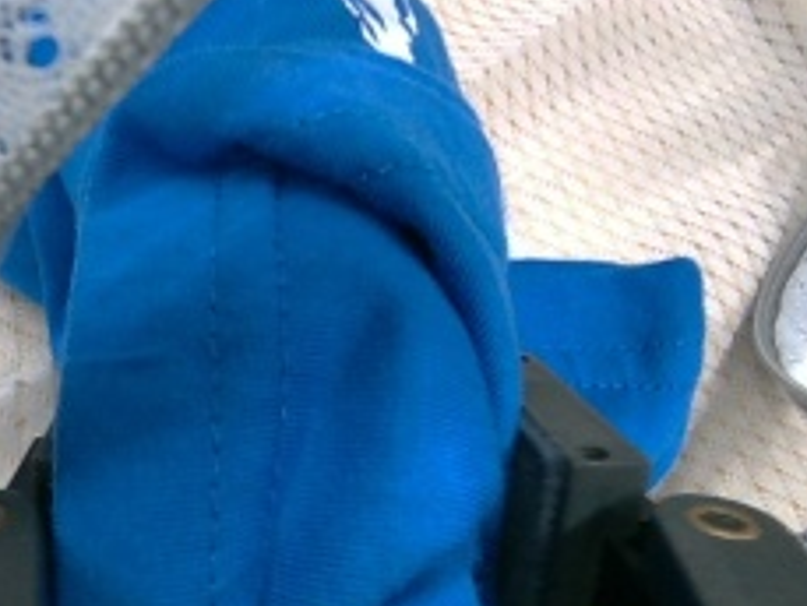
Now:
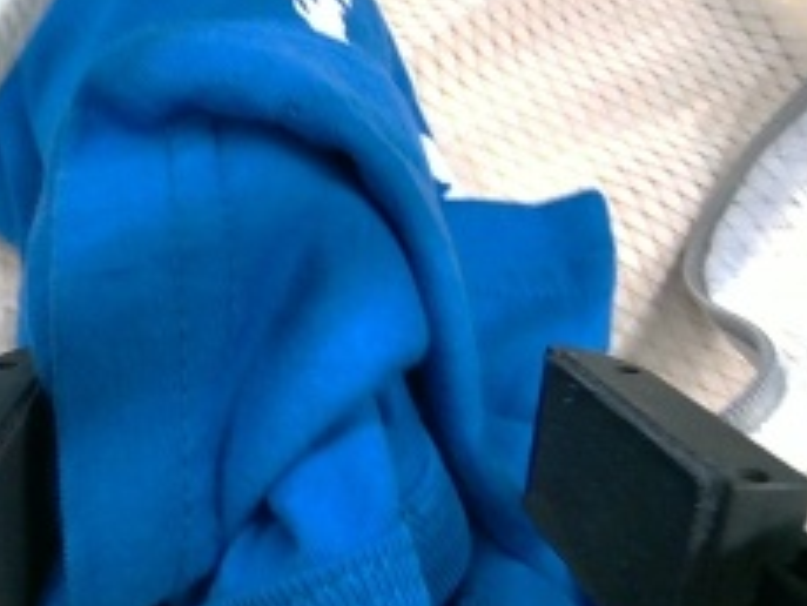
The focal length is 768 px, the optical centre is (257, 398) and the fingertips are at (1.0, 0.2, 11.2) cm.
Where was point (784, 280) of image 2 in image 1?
out of view
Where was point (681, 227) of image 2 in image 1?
[748, 286]
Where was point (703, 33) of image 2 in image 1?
[765, 70]
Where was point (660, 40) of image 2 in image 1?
[720, 78]
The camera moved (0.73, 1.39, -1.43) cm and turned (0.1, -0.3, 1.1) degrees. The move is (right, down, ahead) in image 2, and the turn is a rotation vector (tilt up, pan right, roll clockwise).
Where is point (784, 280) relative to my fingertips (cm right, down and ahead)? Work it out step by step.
Match in image 1: out of view, so can't triangulate
Estimated depth ≈ 17.2 cm
Right of the camera = (x - centre x) · depth / focal length = (784 - 257) · 17.2 / 768 = 11.8 cm
Down from the camera = (y - centre y) · depth / focal length = (280 - 398) · 17.2 / 768 = -2.6 cm
From the fingertips = (right, down, depth) - fingertips = (11.8, -2.6, 17.2) - (1.0, 0.2, 11.2) = (10.8, -2.8, 6.0) cm
If I closed now, would that point be between the fingertips? no
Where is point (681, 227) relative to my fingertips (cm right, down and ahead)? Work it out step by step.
Match in image 1: (748, 286)
Lens distortion: small
Corrected for the turn = (748, 286) rotated by (-0.1, 0.3, -1.1) degrees = (751, 278)
Shift in x = 751 - 681 = 70 px
Pixels from centre = 751 - 257 = 494 px
Depth = (focal length · move right - pixels from centre · move ahead) / shift = (768 · 0.73 - 494 · (-1.43)) / 70 = (560.64 - (-706.42)) / 70 = 1267.06 / 70 = 18.1 cm
Right of the camera = (x - centre x) · depth / focal length = (681 - 257) · 18.1 / 768 = 10.0 cm
Down from the camera = (y - centre y) · depth / focal length = (227 - 398) · 18.1 / 768 = -4.0 cm
From the fingertips = (right, down, depth) - fingertips = (10.0, -4.0, 18.1) - (1.0, 0.2, 11.2) = (9.0, -4.2, 6.9) cm
If I closed now, would that point be between the fingertips? no
